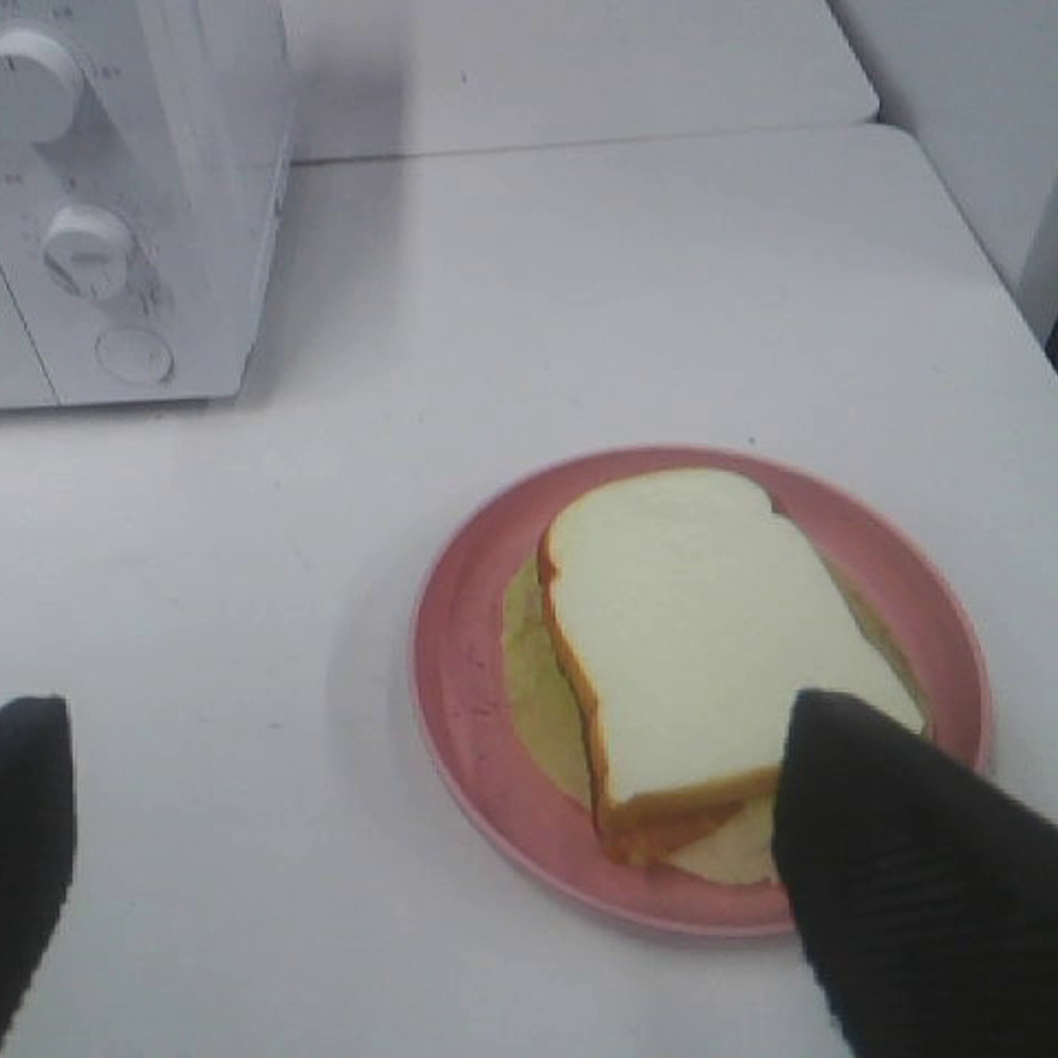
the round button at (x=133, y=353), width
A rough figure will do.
Probably around 4 cm.
